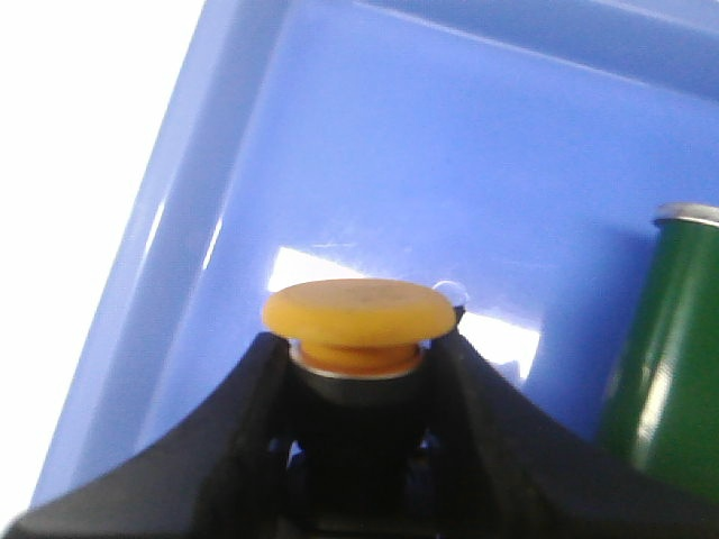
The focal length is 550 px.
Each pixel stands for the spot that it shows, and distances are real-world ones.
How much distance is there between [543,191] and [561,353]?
0.068 m

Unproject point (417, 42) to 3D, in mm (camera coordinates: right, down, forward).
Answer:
(25, -90, 245)

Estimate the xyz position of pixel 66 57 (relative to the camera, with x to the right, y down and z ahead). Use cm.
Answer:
(-13.7, -8.7, 25.8)

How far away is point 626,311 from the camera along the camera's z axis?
226 mm

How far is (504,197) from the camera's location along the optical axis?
23.6 cm

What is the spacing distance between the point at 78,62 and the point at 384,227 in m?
0.162

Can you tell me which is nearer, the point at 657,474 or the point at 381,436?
the point at 381,436

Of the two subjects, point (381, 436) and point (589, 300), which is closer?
point (381, 436)

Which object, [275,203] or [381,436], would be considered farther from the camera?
[275,203]

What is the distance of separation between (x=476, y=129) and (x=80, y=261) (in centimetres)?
18.5

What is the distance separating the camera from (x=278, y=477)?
0.105m

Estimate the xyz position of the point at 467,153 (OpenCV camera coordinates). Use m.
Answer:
(0.047, -0.040, 0.239)

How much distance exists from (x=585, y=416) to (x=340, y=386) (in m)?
0.158

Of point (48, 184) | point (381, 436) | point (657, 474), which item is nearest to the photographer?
point (381, 436)

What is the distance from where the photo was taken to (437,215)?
0.782ft

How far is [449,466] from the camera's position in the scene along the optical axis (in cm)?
9.9

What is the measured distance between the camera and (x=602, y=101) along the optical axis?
23.5 centimetres

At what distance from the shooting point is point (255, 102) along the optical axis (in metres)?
0.248

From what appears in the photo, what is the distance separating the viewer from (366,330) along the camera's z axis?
0.103 m

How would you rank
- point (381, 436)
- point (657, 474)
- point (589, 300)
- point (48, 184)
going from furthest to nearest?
point (48, 184) > point (589, 300) > point (657, 474) > point (381, 436)

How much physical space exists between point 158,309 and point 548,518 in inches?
7.89

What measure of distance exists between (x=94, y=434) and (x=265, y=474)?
15.5cm

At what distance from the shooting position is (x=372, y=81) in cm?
24.6
